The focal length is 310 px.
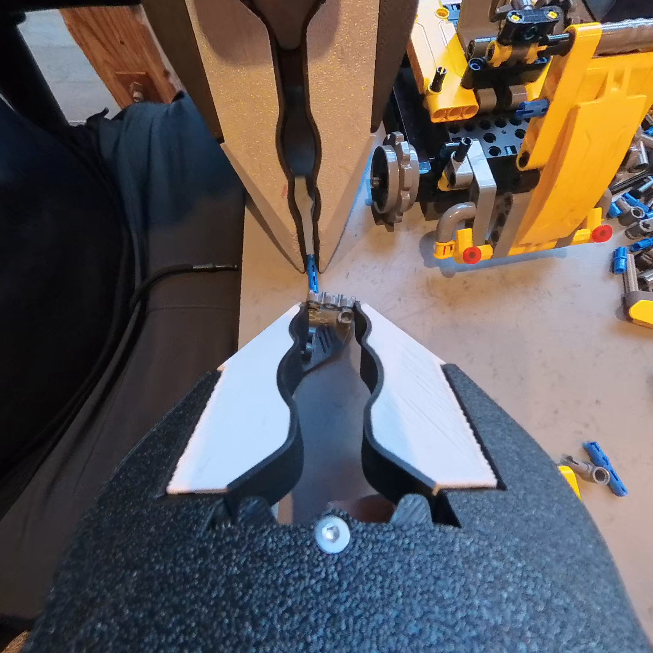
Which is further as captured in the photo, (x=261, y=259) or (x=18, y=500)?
(x=18, y=500)

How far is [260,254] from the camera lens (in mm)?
169

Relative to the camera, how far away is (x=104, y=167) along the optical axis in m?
0.290

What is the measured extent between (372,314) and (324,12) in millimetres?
103

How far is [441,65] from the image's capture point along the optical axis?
155mm

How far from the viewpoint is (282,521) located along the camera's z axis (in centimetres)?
13.1

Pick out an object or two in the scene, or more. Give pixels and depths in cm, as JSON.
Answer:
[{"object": "pin", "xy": [312, 277], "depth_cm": 16.1}, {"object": "grey toothed wheel", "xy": [392, 178], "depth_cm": 14.3}, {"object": "model", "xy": [523, 150], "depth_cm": 11.8}]

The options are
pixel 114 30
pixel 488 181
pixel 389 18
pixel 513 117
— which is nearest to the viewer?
pixel 389 18

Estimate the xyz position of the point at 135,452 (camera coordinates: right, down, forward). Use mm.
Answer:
(-43, 29, 70)

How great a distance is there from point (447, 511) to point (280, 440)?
0.126ft

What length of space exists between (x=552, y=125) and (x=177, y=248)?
258 mm

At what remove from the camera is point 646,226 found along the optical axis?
0.168 metres

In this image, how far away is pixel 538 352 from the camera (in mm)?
154

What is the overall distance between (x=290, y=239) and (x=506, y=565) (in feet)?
0.449

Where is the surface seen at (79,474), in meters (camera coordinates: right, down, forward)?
(-0.167, 0.101, 0.209)

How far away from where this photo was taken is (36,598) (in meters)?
0.196

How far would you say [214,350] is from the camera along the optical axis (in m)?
0.242

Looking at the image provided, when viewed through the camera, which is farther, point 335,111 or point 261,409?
point 335,111
